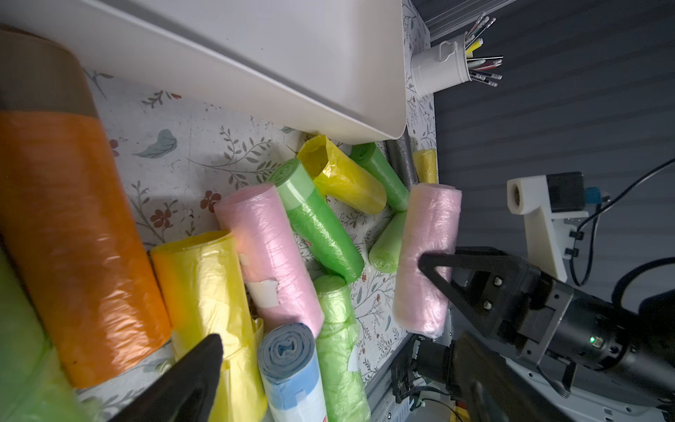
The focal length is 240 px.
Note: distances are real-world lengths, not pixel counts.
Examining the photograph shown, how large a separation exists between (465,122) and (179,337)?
2.550 ft

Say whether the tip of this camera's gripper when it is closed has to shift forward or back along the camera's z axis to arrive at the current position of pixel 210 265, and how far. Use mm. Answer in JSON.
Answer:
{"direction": "forward", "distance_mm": 48}

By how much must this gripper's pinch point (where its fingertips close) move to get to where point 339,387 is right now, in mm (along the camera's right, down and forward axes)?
(2, 115, 143)

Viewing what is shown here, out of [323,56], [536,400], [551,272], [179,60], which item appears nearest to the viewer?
[536,400]

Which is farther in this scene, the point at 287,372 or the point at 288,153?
the point at 288,153

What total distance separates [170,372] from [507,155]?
768 mm

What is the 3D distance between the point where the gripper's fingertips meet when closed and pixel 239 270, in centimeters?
9.5

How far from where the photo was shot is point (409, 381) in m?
0.439

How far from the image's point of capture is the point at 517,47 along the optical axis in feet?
1.965

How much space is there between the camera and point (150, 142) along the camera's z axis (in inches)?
6.31

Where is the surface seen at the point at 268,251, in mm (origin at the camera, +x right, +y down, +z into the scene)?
(-52, 29, 179)

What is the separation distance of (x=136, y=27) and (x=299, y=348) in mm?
193

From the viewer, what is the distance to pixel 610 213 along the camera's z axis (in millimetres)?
517

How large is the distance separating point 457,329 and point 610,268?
1.251 ft

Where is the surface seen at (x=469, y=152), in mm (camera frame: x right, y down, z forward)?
(382, -158, 680)

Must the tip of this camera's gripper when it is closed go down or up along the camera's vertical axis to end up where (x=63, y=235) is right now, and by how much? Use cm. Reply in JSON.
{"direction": "up", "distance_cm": 4.1}

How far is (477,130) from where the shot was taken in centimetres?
66.3

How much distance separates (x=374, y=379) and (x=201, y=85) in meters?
0.421

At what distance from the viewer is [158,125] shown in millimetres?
164

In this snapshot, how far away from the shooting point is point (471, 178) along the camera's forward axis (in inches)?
26.75

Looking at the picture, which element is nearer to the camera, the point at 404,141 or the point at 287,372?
the point at 287,372

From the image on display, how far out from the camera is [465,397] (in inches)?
3.46

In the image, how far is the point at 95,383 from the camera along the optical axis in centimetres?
11.1

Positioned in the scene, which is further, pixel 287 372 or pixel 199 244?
pixel 287 372

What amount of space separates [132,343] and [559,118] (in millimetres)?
812

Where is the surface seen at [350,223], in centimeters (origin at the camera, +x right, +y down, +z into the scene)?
(1.9, 1.7, 33.9)

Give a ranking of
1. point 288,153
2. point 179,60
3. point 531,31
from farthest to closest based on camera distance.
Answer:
point 531,31 > point 288,153 > point 179,60
